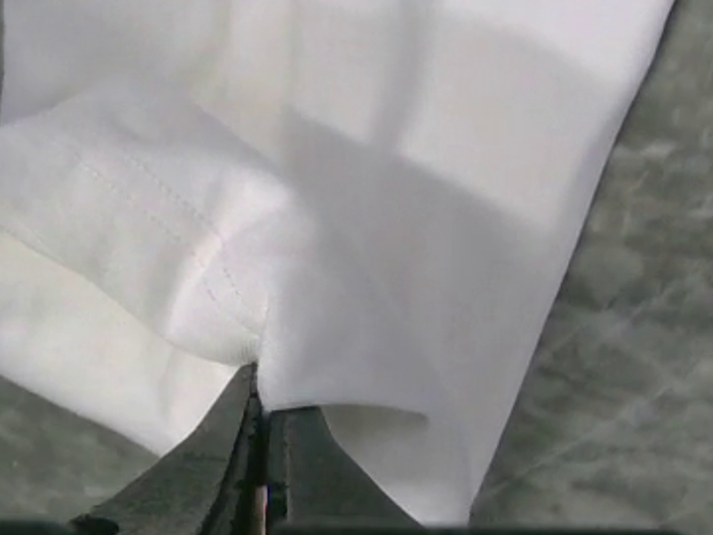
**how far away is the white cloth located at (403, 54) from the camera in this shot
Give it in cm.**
22.0 centimetres

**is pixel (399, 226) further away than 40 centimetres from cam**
No

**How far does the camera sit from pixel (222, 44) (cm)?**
23.5 centimetres

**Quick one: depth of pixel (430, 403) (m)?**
0.154 metres

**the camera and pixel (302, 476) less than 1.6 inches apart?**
No

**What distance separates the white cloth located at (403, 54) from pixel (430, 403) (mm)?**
108 millimetres

